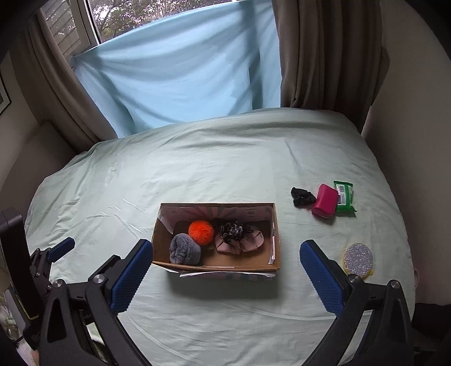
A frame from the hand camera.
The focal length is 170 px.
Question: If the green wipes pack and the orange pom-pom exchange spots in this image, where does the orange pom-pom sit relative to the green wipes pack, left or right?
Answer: Right

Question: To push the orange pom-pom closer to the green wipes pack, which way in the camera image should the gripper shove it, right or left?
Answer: Right

